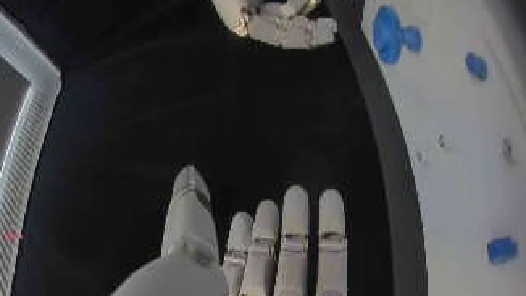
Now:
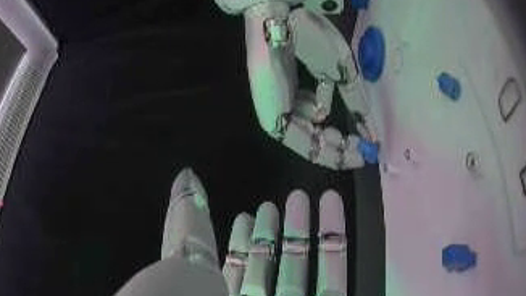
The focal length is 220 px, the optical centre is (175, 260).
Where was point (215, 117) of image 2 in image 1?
[226, 122]
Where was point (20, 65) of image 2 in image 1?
[25, 99]
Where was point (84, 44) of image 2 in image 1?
[86, 69]
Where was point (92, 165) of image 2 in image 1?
[107, 189]
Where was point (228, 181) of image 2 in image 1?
[246, 187]
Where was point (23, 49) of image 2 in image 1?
[27, 83]
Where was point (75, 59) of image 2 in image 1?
[78, 85]
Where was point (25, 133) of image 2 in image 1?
[37, 165]
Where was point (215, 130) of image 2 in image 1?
[228, 135]
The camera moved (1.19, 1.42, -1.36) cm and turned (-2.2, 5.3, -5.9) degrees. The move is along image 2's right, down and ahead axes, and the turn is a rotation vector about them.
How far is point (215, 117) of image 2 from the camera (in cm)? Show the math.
Match in image 1: (226, 122)
Lens distortion: too large to triangulate
Depth by eye ≈ 71.7 cm
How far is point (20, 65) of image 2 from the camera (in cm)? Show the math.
Match in image 1: (25, 99)
Lens distortion: too large to triangulate
Depth by eye ≈ 110.8 cm
